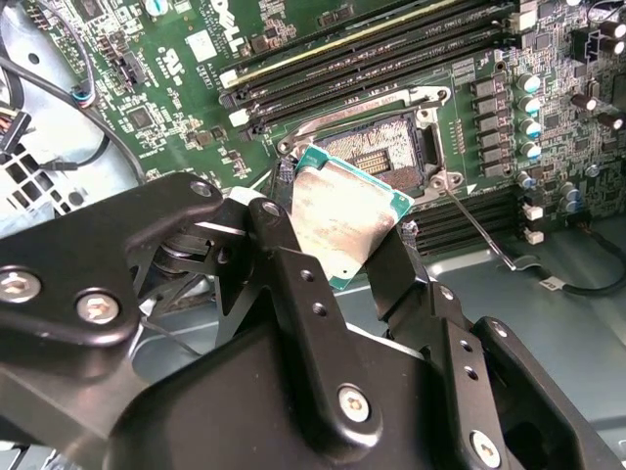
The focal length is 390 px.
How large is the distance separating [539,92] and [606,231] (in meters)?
0.11

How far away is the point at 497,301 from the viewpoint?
24.4cm

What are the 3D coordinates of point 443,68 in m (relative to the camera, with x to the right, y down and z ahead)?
(0.071, -0.088, 0.207)

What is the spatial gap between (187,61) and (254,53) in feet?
0.12

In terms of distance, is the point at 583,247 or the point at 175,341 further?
the point at 175,341

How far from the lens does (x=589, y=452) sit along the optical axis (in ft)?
0.27

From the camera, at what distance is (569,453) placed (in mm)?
83

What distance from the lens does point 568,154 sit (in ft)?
0.77

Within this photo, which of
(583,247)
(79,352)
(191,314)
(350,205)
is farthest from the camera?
(191,314)

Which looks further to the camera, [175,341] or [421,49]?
[175,341]

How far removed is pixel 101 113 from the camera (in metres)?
0.23

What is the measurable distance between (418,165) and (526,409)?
0.542ft

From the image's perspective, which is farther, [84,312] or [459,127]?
[459,127]

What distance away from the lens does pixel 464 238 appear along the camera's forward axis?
27.3 cm

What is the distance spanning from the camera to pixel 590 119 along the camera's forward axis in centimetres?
22.2

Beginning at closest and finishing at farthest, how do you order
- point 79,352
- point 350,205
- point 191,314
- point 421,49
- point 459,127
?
point 79,352 < point 350,205 < point 421,49 < point 459,127 < point 191,314

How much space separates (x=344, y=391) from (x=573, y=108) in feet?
0.76

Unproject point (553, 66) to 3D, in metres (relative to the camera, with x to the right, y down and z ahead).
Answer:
(0.130, -0.089, 0.206)

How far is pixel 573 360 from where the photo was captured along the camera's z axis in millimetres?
199

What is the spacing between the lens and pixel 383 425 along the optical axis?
2.75 inches

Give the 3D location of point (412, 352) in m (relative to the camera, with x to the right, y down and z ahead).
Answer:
(0.025, 0.030, 0.094)

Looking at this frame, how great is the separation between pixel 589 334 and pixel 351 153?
0.17 meters

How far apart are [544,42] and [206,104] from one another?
0.604 feet
